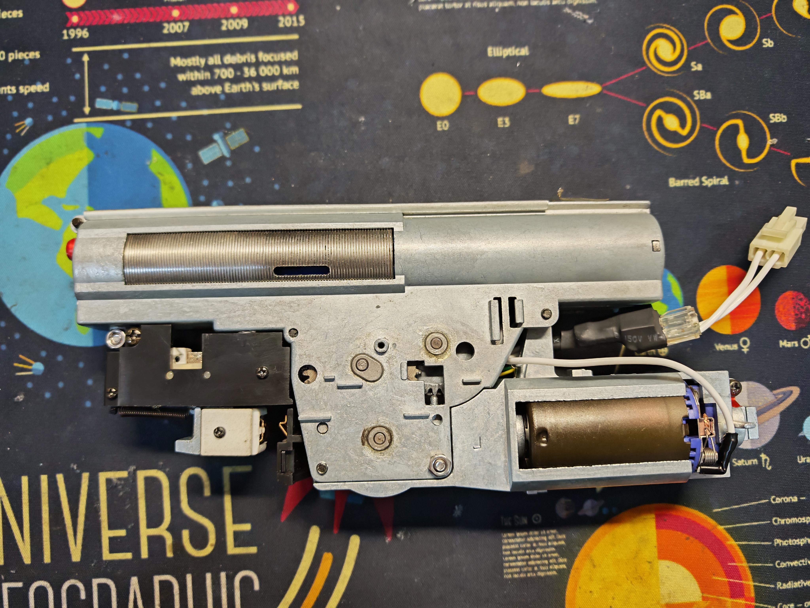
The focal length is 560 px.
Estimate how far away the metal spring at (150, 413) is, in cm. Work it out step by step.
Edge pixels: (111, 410), (189, 414)
Actual size ≈ 2.2 cm
Apparent size = √((189 − 111)² + (414 − 410)²) = 78 px
Distance from the camera = focal length × actual size ÷ apparent size = 560 × 2.2 ÷ 78 = 15.8 cm
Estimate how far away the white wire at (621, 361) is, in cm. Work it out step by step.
Edge pixels: (509, 357), (735, 427)
Actual size ≈ 6.2 cm
Apparent size = √((735 − 509)² + (427 − 357)²) = 237 px
Distance from the camera = focal length × actual size ÷ apparent size = 560 × 6.2 ÷ 237 = 14.6 cm
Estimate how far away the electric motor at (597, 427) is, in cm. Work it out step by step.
Edge pixels: (527, 436), (683, 429)
Actual size ≈ 4.4 cm
Apparent size = √((683 − 527)² + (436 − 429)²) = 156 px
Distance from the camera = focal length × actual size ÷ apparent size = 560 × 4.4 ÷ 156 = 15.8 cm
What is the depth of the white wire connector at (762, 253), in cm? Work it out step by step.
Edge pixels: (785, 208), (709, 327)
Actual size ≈ 4.1 cm
Apparent size = √((785 − 709)² + (327 − 208)²) = 141 px
Distance from the camera = focal length × actual size ÷ apparent size = 560 × 4.1 ÷ 141 = 16.3 cm
